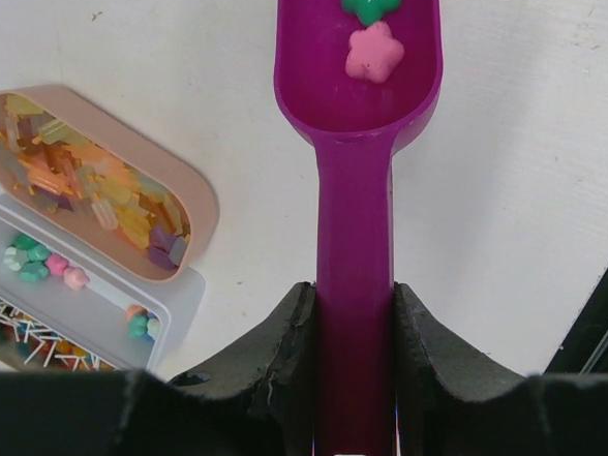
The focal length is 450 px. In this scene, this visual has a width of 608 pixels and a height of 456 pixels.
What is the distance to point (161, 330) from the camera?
15.57 inches

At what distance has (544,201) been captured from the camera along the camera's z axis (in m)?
0.285

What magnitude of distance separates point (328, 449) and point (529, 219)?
243 millimetres

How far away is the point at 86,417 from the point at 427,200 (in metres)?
0.304

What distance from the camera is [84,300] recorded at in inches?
18.97

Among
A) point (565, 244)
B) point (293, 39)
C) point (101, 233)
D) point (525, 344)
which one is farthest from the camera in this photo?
point (101, 233)

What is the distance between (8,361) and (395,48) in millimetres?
562

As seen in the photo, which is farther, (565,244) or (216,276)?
(216,276)

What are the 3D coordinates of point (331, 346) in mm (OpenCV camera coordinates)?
(8, 32, 120)

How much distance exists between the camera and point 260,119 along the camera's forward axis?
0.341 meters

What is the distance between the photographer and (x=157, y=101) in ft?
1.208

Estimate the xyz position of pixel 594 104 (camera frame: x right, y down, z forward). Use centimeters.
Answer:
(17.4, -7.5, 25.0)

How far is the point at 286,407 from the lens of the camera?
0.250 ft

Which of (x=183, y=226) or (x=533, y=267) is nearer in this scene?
(x=533, y=267)

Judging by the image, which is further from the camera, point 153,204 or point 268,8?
point 153,204

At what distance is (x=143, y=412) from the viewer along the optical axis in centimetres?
3.7

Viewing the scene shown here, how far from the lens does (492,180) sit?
0.293 metres

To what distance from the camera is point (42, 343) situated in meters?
0.543

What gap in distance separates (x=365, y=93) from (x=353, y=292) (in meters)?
0.073

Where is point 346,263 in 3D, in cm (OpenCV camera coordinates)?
(1.2, 1.0, 12.6)

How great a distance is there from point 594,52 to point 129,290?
0.376 metres

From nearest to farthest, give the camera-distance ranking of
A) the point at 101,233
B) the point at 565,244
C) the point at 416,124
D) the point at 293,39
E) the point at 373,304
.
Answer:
the point at 373,304, the point at 416,124, the point at 293,39, the point at 565,244, the point at 101,233

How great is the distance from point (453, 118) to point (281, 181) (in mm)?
139
